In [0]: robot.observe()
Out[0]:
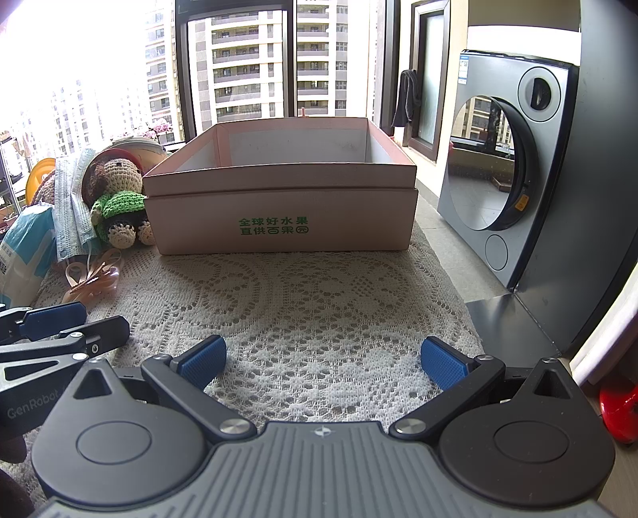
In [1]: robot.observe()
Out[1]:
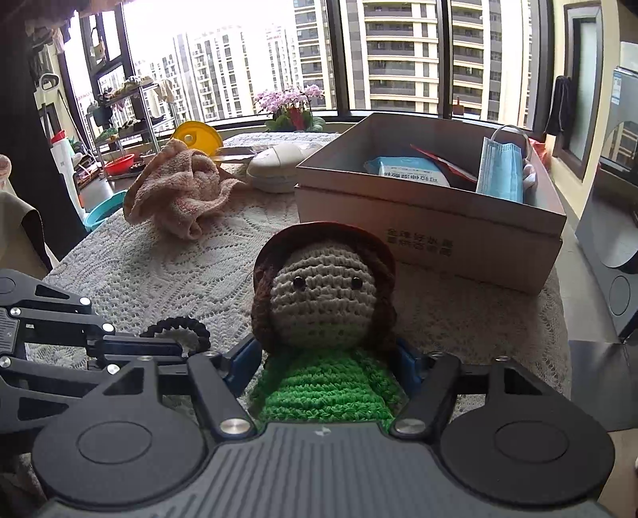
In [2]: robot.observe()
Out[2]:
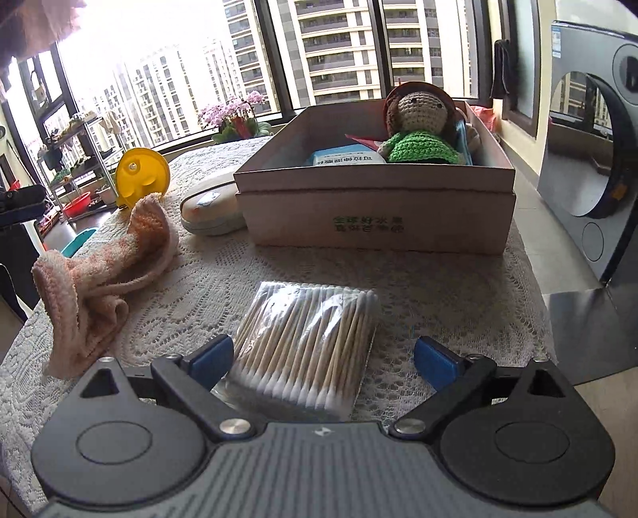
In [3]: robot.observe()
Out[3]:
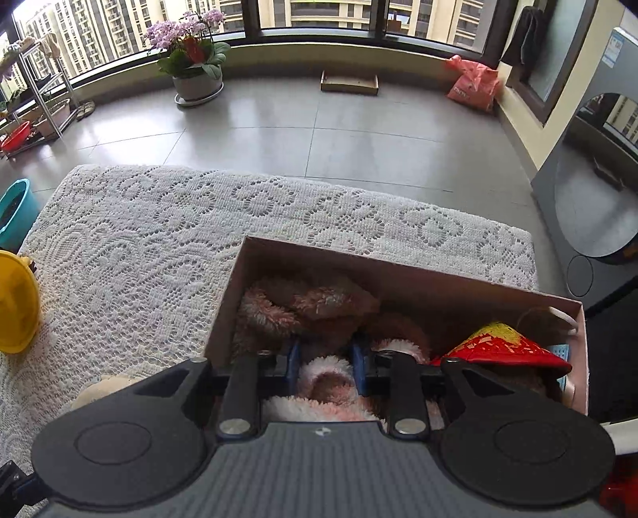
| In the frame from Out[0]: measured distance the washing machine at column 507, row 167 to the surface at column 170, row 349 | 98.6 centimetres |
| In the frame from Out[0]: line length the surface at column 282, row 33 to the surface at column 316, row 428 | 206.5 centimetres |
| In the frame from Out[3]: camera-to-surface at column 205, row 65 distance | 108.8 centimetres |
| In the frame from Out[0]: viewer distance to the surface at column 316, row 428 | 5.3 centimetres |
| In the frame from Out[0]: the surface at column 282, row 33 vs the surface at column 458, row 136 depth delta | 38.2 centimetres |
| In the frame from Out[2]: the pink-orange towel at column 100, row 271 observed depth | 20.6 centimetres |
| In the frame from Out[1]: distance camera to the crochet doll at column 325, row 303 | 11.4 centimetres |
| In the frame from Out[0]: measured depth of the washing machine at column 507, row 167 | 77.2 centimetres |
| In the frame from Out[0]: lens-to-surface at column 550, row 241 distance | 75.0 centimetres |
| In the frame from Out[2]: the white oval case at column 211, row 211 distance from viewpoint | 25.4 centimetres |
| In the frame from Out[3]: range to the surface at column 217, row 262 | 21.1 centimetres |
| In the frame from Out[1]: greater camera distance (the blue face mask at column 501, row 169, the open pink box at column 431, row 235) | the blue face mask |
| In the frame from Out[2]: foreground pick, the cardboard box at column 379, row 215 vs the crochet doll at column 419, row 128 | the cardboard box |
